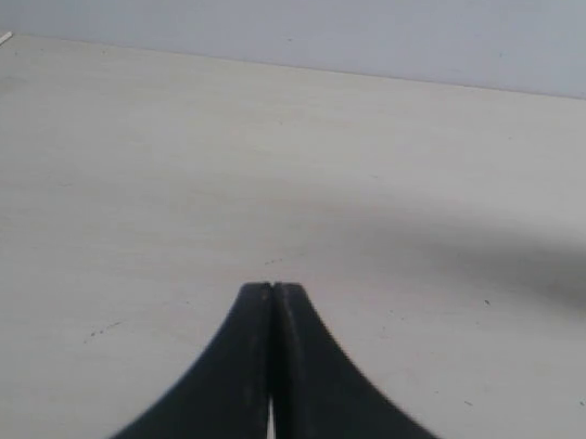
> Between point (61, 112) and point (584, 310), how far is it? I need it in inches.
18.9 in
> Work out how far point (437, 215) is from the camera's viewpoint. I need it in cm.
45.1 cm
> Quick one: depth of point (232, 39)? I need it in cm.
64.2 cm
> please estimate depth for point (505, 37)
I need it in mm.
624 mm
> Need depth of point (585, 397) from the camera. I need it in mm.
328 mm
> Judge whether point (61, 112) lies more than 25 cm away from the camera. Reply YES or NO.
YES
